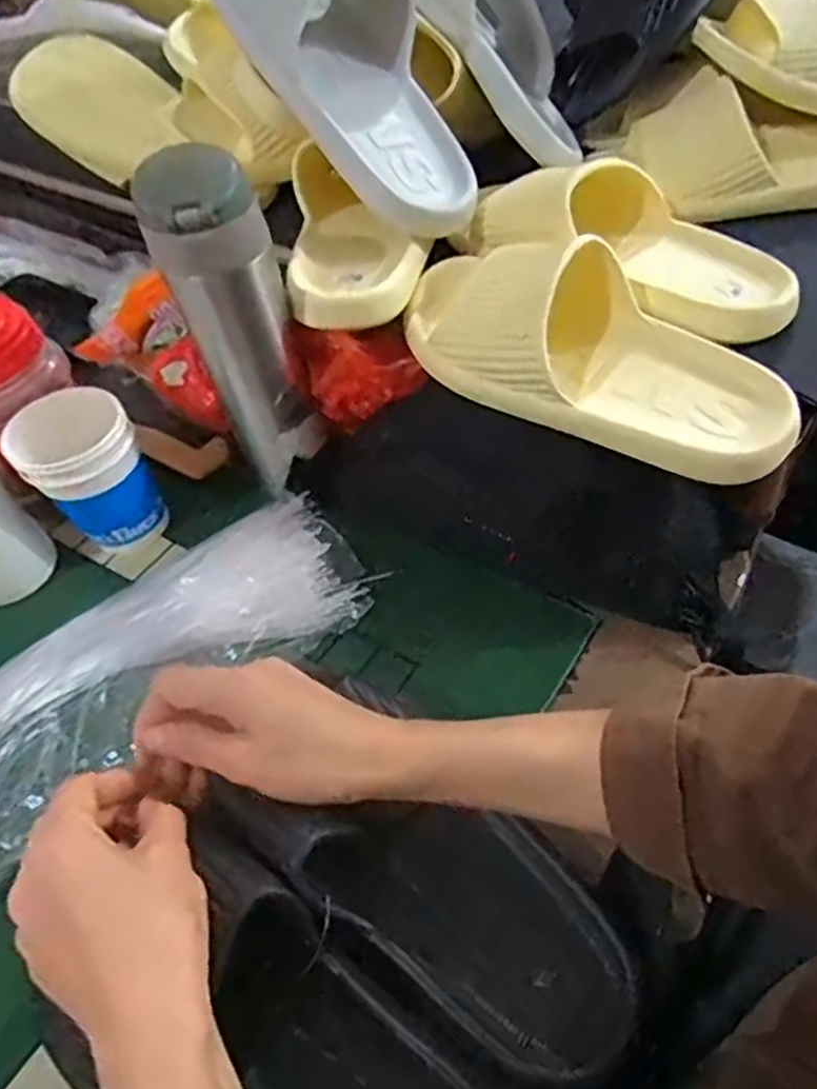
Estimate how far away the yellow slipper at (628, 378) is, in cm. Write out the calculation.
Edges: (418, 286), (801, 424)
Real size across the line of sight ≈ 24.0 cm
Size in pixels = √((801 − 418)² + (424 − 286)²) = 407 px
Focal length ≈ 750 px
Depth = focal length × real size / size in pixels = 750 × 24.0 / 407 = 44.2 cm
